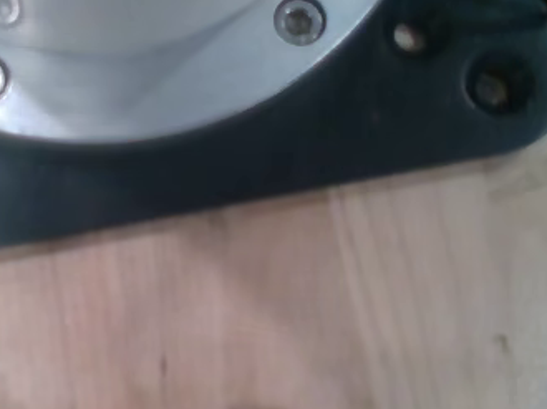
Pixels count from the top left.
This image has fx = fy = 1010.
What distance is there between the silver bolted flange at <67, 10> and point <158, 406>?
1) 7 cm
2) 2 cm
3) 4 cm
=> 1
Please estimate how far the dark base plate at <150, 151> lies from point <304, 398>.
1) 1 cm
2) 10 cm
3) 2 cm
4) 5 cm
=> 4
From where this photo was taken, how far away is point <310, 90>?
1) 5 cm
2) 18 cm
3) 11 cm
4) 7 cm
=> 2
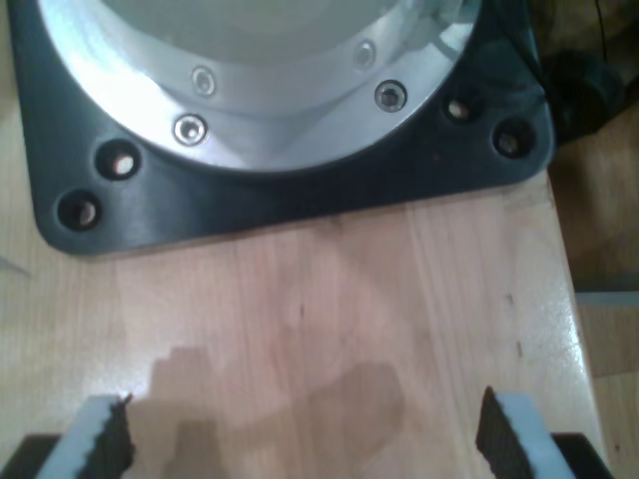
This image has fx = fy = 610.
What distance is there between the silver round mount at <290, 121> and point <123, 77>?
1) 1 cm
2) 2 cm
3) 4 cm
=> 3
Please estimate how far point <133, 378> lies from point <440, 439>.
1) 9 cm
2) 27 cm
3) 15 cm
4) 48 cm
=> 1
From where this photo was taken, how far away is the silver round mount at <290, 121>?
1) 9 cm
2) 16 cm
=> 2
